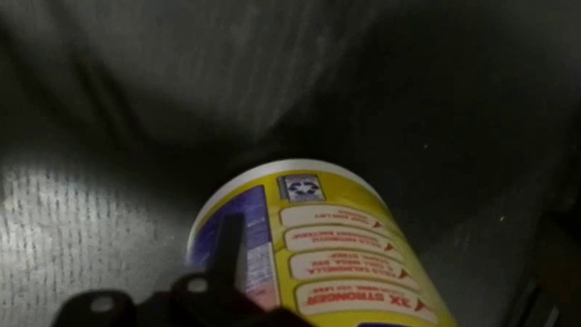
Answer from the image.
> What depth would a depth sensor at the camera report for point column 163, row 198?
0.258 metres.
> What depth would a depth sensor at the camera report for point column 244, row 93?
0.243 metres.
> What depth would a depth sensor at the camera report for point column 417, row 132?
0.260 metres.
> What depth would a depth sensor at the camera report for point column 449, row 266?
0.291 metres.
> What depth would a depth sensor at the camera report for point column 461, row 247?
0.288 metres.
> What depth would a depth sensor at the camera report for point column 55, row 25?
0.224 metres.
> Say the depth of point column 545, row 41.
0.250 metres.
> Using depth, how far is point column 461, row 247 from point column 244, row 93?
0.144 metres.
